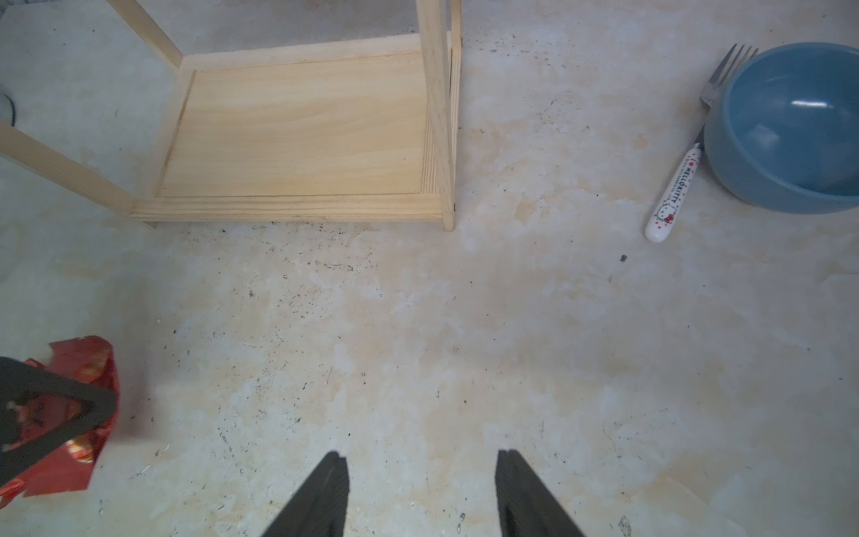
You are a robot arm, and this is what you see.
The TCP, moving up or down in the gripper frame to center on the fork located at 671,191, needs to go 0.05 m up.
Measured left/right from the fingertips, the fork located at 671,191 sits 0.19 m to the right.
